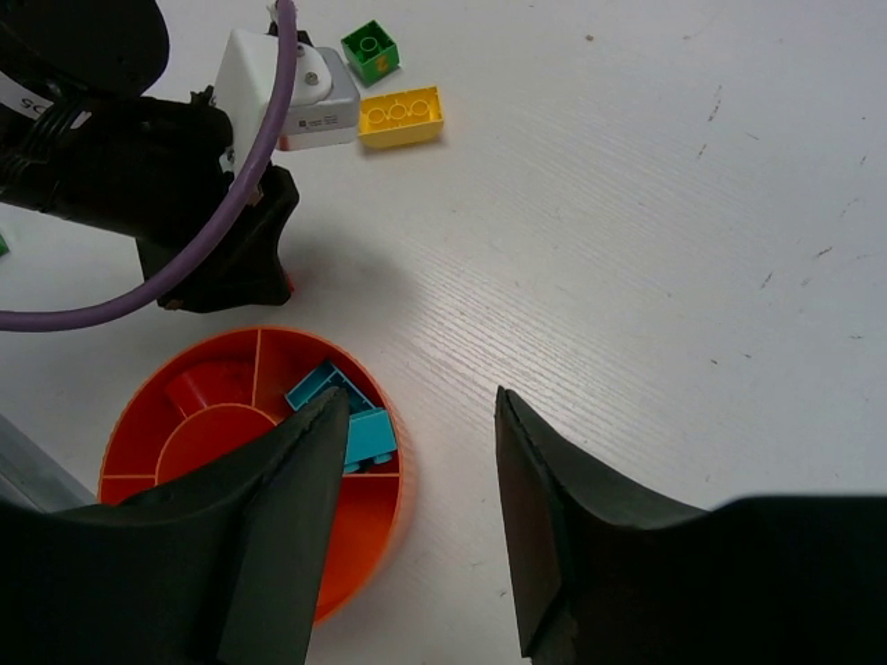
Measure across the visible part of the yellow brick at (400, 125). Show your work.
Real size ≈ 3.8 cm
Edge pixels: (395, 92), (403, 145)
Size in the image = √((403 − 395)² + (145 − 92)²) = 54 px
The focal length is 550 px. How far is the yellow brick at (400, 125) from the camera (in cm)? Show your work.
Depth = focal length × real size ÷ size in the image = 550 × 3.8 ÷ 54 = 38.7 cm
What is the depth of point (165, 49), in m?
0.20
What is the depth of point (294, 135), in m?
0.25
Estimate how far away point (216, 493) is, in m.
0.08
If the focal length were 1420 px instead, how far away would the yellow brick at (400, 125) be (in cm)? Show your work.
Depth = focal length × real size ÷ size in the image = 1420 × 3.8 ÷ 54 = 99.9 cm
